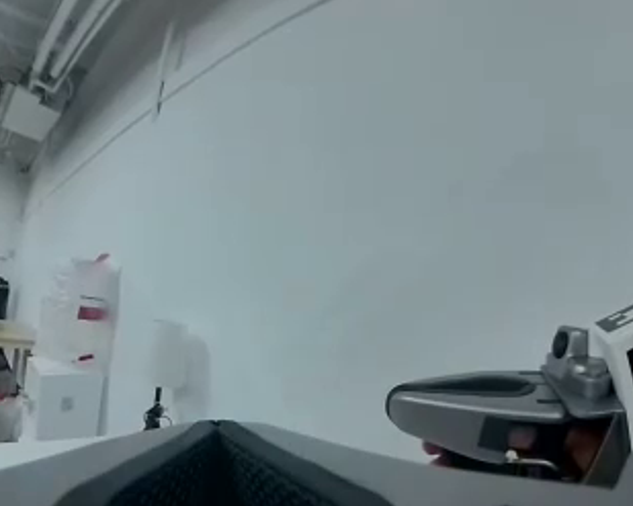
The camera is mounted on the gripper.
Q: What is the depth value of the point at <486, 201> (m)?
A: 0.563 meters.
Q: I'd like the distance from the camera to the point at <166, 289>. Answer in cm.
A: 95.4 centimeters.
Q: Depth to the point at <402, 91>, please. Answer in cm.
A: 69.1 centimeters.
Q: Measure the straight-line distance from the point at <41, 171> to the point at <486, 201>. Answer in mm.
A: 4635 millimeters.
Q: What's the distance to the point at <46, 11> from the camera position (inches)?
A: 64.2 inches.
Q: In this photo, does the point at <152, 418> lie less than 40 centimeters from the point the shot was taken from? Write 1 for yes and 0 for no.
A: 0
